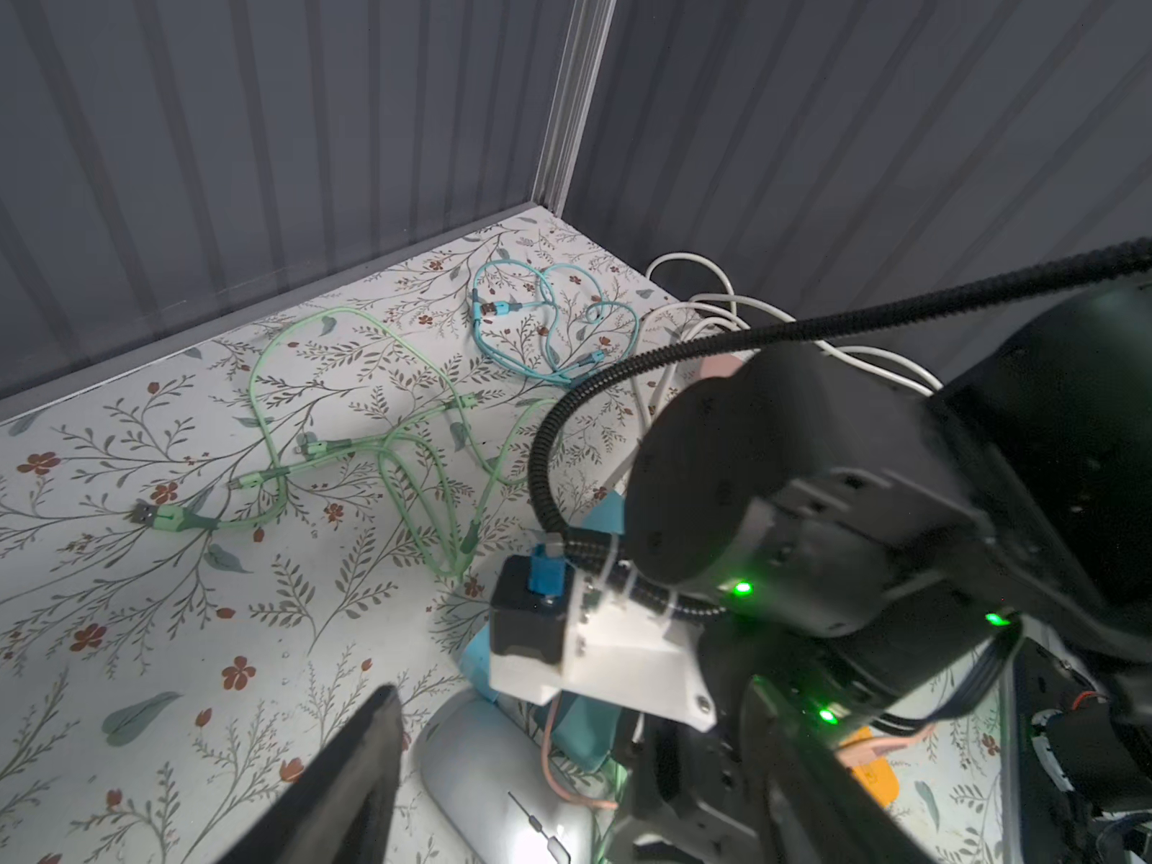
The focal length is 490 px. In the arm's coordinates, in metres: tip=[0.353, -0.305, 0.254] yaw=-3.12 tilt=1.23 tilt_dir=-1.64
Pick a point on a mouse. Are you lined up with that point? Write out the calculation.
Mouse: at (499, 779)
Going straight down, the gripper lands at: (461, 835)
Offset right in the image ≈ 0.015 m
Offset up in the image ≈ 0.022 m
Image right, in the arm's axes = (cos(yaw), sin(yaw)) = (cos(-3.12), sin(-3.12)) = (-1.000, -0.022)
Image up, in the arm's axes = (-sin(yaw), cos(yaw)) = (0.022, -1.000)
Move = offset right × image right + offset up × image up = 0.015 × (-1.000, -0.022) + 0.022 × (0.022, -1.000) = (-0.015, -0.022) m
New position = tip + move = (0.353, -0.305) + (-0.015, -0.022) = (0.338, -0.327) m
Length of the move = √((-0.015)² + (-0.022)²) = 0.027 m
Lined up (within 0.02 m)? 0.027 ≥ 0.02, so no
